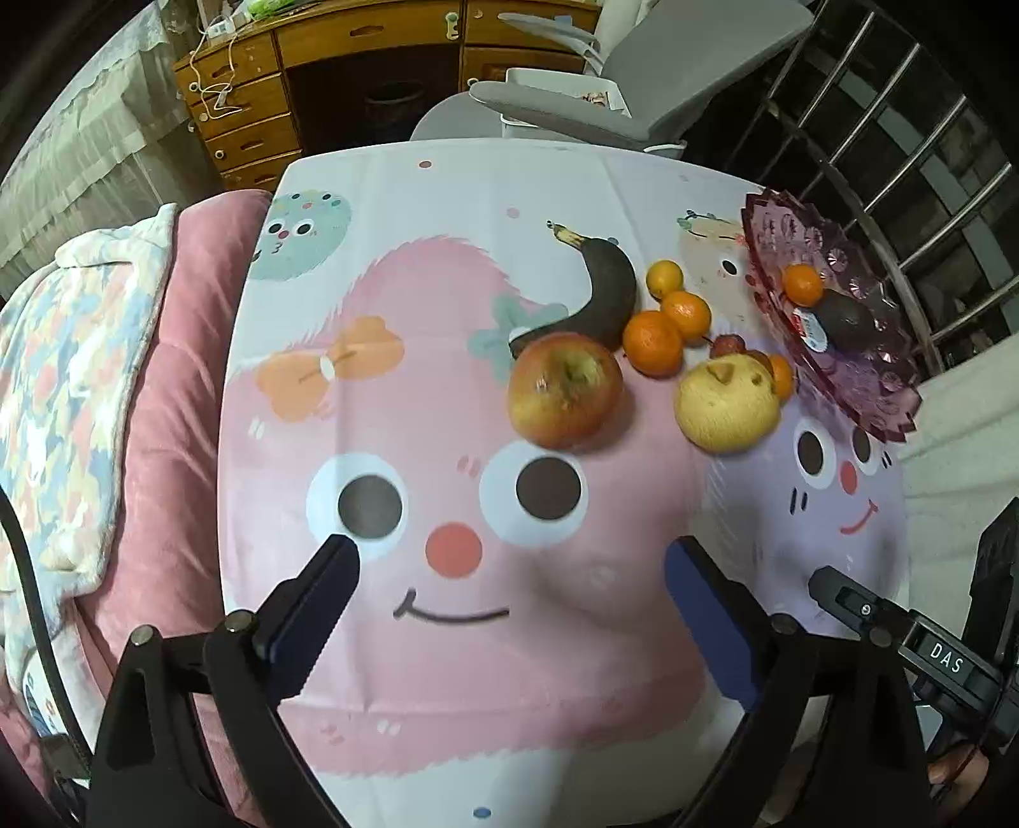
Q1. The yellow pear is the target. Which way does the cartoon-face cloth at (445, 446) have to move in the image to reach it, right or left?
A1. Right.

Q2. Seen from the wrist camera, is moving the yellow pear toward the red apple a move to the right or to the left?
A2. Left.

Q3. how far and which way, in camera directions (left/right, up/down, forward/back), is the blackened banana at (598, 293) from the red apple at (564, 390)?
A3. Right by 3.5 cm; up by 7.6 cm; forward by 6.3 cm.

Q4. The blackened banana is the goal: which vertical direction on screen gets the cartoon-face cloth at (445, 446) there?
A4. Up.

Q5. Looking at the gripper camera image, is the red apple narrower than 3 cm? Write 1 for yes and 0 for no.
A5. 0

